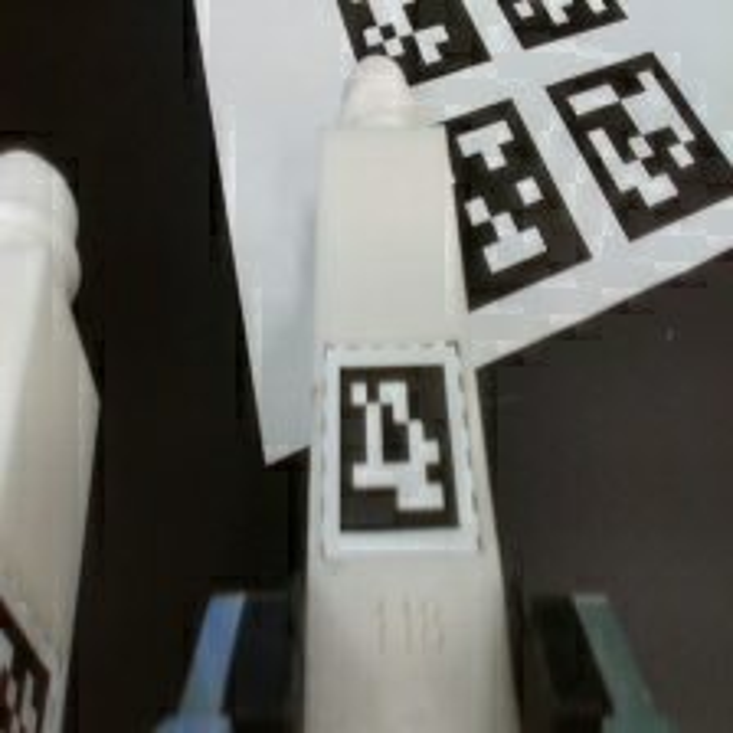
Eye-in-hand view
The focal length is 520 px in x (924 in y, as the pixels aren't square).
<question>Measure the marker board at (525, 132) to pixel (47, 561), straight line. In cm, please. No need to be exact.</question>
<answer>15cm</answer>
<question>Where along the depth axis is the marker board at (525, 132), counting from the camera? In cm, please. No need to be exact.</question>
<answer>About 17cm from the camera.</answer>
<question>I'd like to know which is nearer the camera: pixel (47, 561) or pixel (675, 413).</question>
<answer>The nearer one is pixel (47, 561).</answer>
